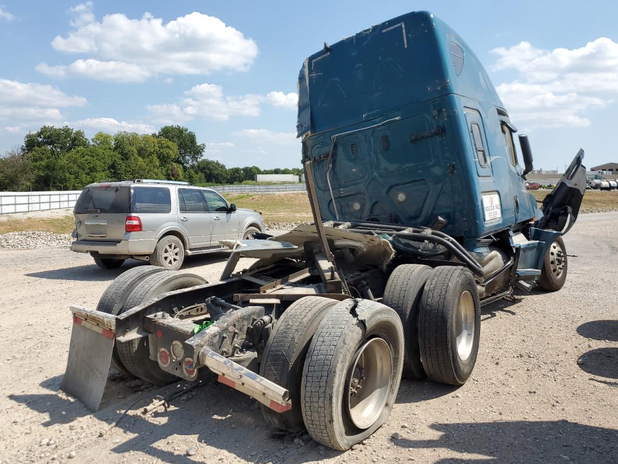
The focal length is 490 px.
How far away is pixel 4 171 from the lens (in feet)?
155

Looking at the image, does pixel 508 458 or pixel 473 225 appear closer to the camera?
pixel 508 458

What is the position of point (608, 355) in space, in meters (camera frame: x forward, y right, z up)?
(5.18, 3.20, -1.31)

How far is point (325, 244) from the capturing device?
433 cm

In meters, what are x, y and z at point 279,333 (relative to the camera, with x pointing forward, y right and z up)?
(3.50, -0.21, -0.73)

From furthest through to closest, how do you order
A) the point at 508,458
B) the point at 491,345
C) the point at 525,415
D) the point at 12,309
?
the point at 12,309
the point at 491,345
the point at 525,415
the point at 508,458

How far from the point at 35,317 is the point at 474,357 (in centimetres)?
579

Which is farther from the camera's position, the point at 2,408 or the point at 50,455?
the point at 2,408

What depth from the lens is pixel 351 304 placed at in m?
3.61

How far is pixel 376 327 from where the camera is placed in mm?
3625

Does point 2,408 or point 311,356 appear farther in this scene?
point 2,408

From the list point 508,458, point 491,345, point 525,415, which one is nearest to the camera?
point 508,458

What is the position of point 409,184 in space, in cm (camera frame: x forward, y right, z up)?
(611, 126, 59)

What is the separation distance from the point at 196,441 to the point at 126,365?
1137 mm

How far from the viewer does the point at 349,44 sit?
246 inches

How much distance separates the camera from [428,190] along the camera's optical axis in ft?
19.6

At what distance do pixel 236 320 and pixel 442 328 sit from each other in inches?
70.3

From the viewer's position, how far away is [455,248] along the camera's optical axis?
5.37 metres

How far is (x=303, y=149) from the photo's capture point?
701 centimetres

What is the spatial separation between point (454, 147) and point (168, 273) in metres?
3.46

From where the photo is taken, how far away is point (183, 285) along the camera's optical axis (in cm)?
479

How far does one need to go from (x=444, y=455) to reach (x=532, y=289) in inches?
239

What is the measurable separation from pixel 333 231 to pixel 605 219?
25324mm
